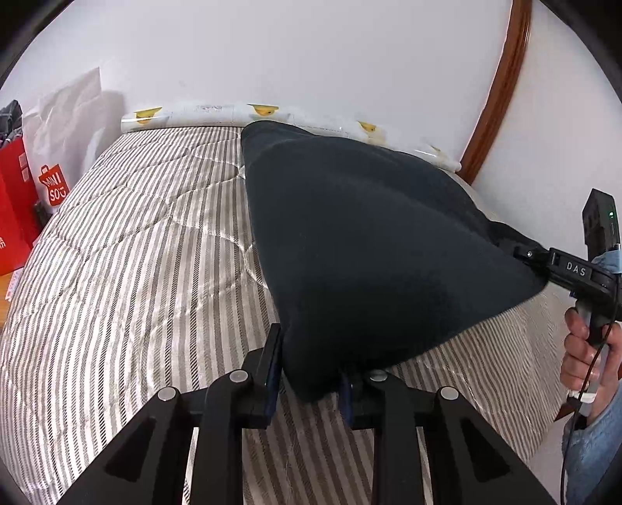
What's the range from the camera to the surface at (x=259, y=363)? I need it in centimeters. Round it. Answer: 8 cm
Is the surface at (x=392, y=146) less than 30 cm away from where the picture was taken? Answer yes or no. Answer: no
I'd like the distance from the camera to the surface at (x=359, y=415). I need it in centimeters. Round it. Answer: 6 cm
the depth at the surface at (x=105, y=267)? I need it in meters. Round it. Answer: 0.14 m
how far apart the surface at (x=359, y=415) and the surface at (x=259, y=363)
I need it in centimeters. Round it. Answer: 4 cm
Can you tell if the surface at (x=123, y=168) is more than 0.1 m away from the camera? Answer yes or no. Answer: yes
